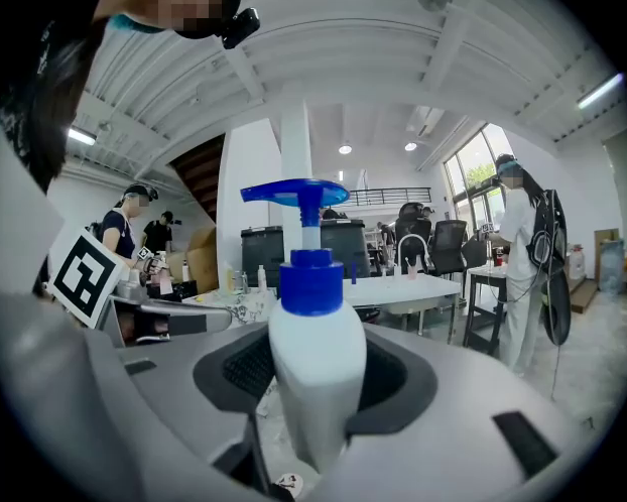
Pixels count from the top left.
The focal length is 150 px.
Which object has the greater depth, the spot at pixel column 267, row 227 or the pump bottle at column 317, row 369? It would be the spot at pixel column 267, row 227.
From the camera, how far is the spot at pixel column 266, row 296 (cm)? I'd estimate 97.7cm.
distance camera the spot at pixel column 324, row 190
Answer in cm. Somewhere near 8.0cm.
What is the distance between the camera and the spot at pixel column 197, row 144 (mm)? It's 1576mm away.
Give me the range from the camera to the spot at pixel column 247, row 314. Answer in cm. Somewhere near 73.8cm.
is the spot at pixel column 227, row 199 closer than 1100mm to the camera no
